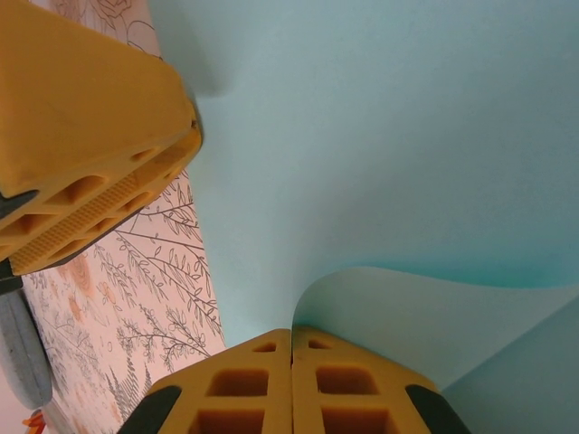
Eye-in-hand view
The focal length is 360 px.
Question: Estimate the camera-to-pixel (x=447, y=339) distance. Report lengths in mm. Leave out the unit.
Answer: 66

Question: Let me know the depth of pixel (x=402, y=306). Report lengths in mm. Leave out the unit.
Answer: 70

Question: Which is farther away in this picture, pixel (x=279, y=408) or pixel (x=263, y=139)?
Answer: pixel (x=263, y=139)

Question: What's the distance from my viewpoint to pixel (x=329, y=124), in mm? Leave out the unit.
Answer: 70

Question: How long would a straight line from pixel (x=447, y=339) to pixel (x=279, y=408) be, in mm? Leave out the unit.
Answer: 33

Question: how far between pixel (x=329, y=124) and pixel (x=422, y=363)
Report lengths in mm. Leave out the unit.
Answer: 51

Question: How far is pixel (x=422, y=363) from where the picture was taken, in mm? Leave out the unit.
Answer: 70

